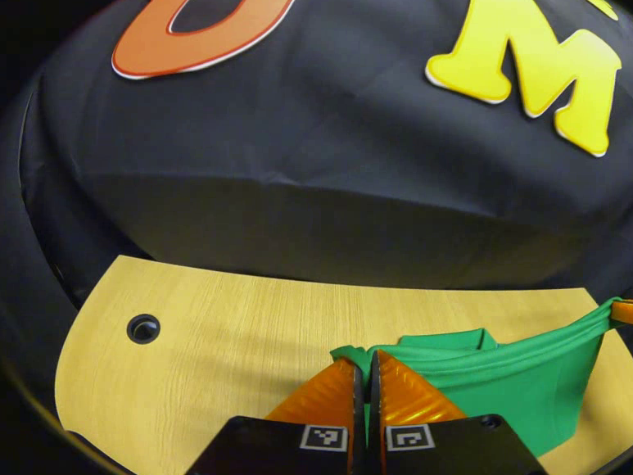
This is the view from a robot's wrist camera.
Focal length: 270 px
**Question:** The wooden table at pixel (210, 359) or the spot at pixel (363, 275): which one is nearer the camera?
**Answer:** The wooden table at pixel (210, 359) is closer to the camera.

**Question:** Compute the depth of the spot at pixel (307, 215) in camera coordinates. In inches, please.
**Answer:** Roughly 12.8 in.

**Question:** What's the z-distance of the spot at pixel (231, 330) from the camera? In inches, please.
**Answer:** Somewhere near 12.2 in.

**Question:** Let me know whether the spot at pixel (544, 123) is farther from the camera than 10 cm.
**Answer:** Yes

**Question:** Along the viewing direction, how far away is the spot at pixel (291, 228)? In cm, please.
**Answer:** Looks like 34.0 cm.

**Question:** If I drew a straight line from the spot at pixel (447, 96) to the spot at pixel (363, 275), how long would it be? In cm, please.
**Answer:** They're about 30.6 cm apart.

